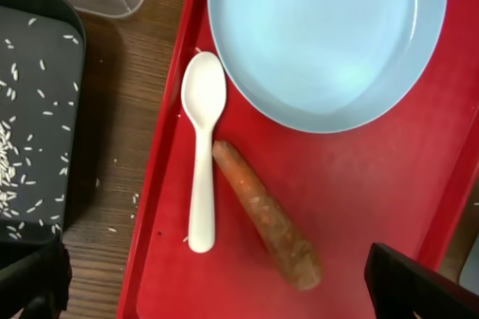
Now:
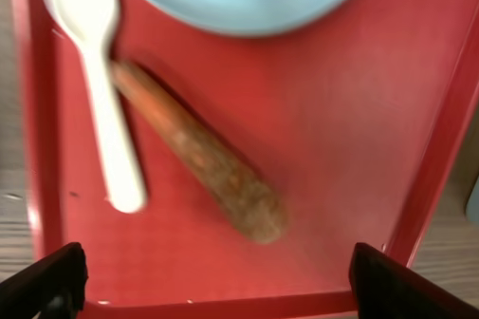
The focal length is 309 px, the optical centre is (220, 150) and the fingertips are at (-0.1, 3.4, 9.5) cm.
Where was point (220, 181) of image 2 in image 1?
[279, 236]
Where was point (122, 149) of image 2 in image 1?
[208, 204]
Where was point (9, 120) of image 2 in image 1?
[127, 171]
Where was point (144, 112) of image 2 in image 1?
[231, 179]
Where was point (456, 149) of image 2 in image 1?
[453, 229]
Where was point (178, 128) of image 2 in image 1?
[255, 193]
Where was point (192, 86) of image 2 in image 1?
[264, 162]
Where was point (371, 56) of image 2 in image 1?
[392, 154]
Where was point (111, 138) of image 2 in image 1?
[201, 195]
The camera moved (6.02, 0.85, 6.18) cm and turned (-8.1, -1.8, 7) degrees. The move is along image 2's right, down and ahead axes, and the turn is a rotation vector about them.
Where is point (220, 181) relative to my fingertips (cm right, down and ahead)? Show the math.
In image 1: (279, 236)
Lens distortion: small
With the camera's turn undone = (279, 236) rotated by (8.1, 1.8, -7) degrees = (295, 183)
Parallax in x = 295 − 220 = 75 px
Pixels from centre = 295 − 220 = 75 px
Depth = (focal length × move right − pixels from centre × move ahead) ÷ parallax = (309 × 6.02 − 75 × 6.18) ÷ 75 = (1860.18 − 463.5) ÷ 75 = 1396.68 ÷ 75 = 18.6 cm
Right of the camera = (x − centre x) × depth ÷ focal length = (220 − 220) × 18.6 ÷ 309 = 0.0 cm
Down from the camera = (y − centre y) × depth ÷ focal length = (181 − 150) × 18.6 ÷ 309 = 1.9 cm
Offset = (right, down, depth) − fingertips = (0.0, 1.9, 18.6) − (-0.1, 3.4, 9.5) = (0.1, -1.5, 9.1) cm
Between the fingers? no
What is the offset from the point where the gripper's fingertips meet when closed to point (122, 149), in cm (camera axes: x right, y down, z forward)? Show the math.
In image 1: (208, 204)
Lens distortion: small
With the camera's turn undone = (208, 204) rotated by (8.1, 1.8, -7) degrees = (222, 160)
Parallax in x = 222 − 122 = 100 px
Pixels from centre = 222 − 220 = 2 px
Depth = (focal length × move right − pixels from centre × move ahead) ÷ parallax = (309 × 6.02 − 2 × 6.18) ÷ 100 = (1860.18 − 12.36) ÷ 100 = 1847.82 ÷ 100 = 18.5 cm
Right of the camera = (x − centre x) × depth ÷ focal length = (122 − 220) × 18.5 ÷ 309 = -5.9 cm
Down from the camera = (y − centre y) × depth ÷ focal length = (149 − 150) × 18.5 ÷ 309 = -0.1 cm
Offset = (right, down, depth) − fingertips = (-5.9, -0.1, 18.5) − (-0.1, 3.4, 9.5) = (-5.8, -3.5, 9.0) cm
Between the fingers? no
